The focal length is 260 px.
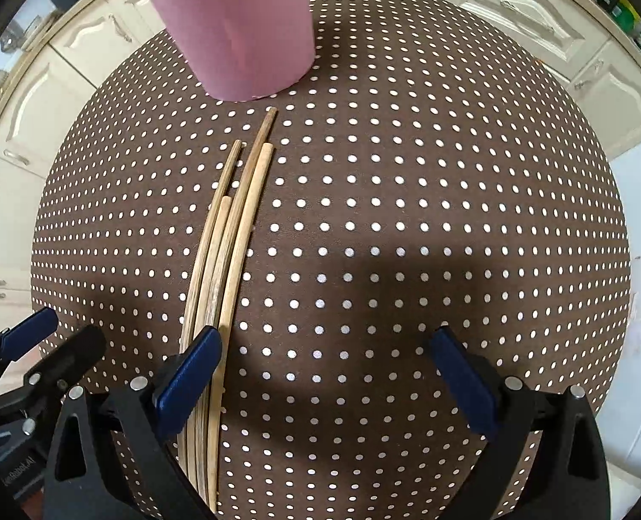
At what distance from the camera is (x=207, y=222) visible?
114mm

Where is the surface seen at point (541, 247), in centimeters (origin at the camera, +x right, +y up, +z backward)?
(11.6, 0.6, -10.3)

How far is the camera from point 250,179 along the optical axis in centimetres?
11.5

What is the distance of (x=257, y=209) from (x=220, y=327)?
0.06 meters

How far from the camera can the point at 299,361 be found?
10.7 centimetres

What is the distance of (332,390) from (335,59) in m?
0.17

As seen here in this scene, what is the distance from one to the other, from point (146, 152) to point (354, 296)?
148 mm

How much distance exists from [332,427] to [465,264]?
96mm

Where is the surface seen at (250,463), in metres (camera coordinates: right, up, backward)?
(-0.037, -0.107, -0.104)

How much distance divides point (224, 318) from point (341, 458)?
0.287 ft

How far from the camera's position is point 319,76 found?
0.12m

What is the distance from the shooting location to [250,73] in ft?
0.34

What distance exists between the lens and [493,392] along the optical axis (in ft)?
0.20

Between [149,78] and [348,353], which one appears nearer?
[348,353]

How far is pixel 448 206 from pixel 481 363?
0.233ft

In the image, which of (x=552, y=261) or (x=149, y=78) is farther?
(x=149, y=78)

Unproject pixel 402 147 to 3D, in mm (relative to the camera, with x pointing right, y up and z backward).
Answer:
(39, 54, -113)

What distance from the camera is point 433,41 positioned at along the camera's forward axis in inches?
4.70

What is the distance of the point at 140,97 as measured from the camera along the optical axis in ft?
0.44

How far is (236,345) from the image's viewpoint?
11.0 cm
